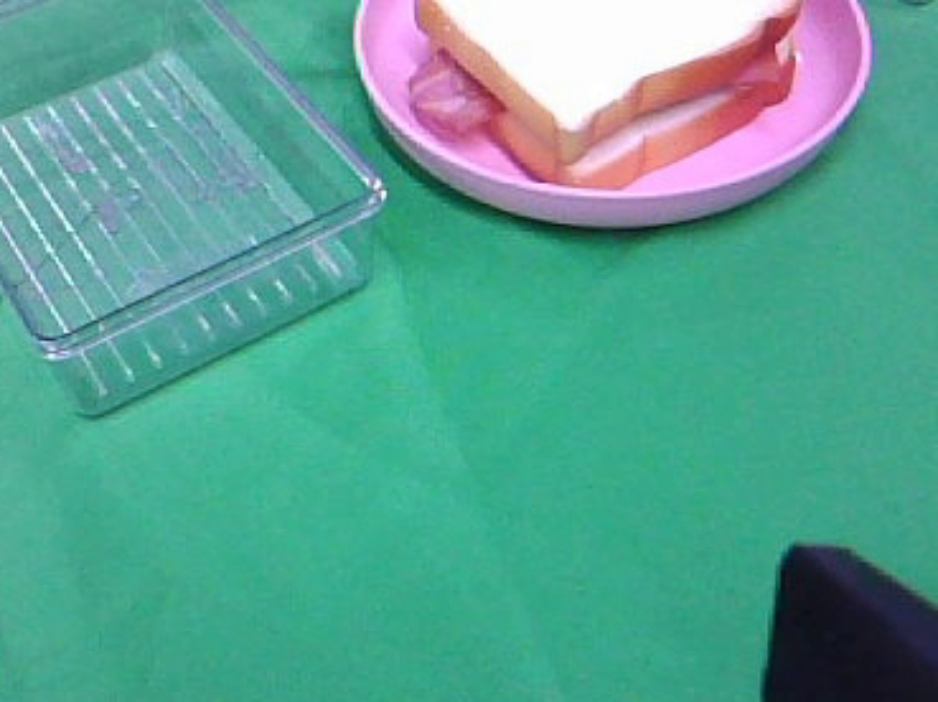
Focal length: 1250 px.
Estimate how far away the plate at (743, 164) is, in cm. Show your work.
Actual size ~ 20.7 cm
Edges: (357, 53), (870, 53)
Size in the image = 870 - 357 = 513 px
Depth = focal length * actual size / size in the image = 1250 * 20.7 / 513 = 50.4 cm
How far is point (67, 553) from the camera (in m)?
0.409
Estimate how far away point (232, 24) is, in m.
0.514
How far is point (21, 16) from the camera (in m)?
0.533
